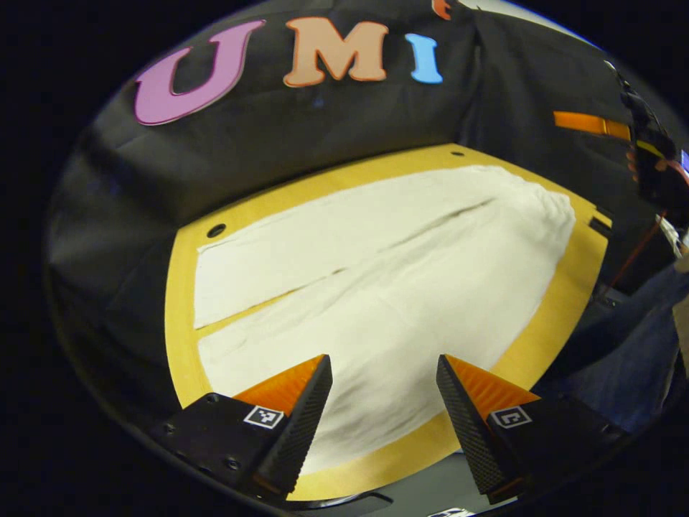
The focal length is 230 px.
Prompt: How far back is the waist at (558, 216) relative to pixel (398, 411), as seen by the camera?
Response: ~18.8cm

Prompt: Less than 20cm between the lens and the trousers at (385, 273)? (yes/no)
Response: no

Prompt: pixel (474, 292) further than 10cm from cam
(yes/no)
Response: yes

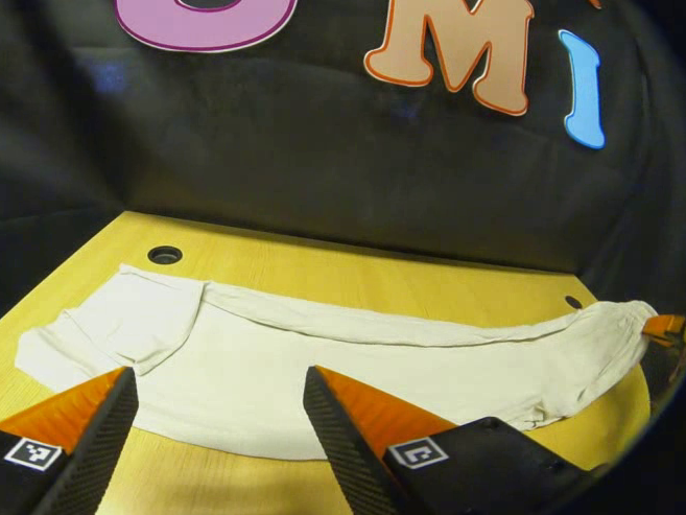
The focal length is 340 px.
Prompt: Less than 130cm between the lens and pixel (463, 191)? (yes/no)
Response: yes

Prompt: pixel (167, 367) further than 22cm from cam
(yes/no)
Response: yes

